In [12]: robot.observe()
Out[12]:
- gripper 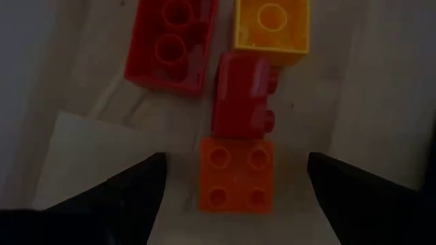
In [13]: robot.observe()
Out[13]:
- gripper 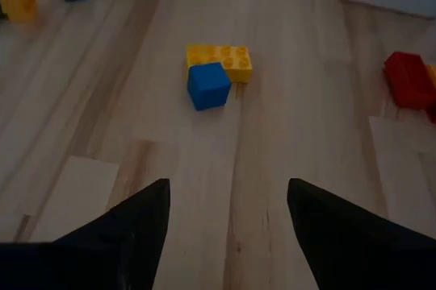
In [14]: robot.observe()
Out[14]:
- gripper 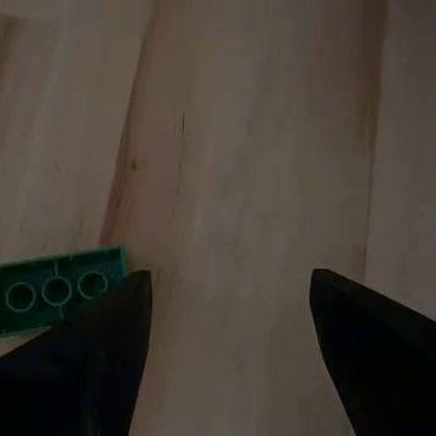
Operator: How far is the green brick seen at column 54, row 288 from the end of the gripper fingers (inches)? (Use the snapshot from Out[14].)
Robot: 3.9 inches
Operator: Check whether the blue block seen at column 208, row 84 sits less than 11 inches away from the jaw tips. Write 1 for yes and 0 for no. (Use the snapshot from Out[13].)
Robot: 1
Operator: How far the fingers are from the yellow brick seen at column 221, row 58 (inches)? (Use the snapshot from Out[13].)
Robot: 7.2 inches
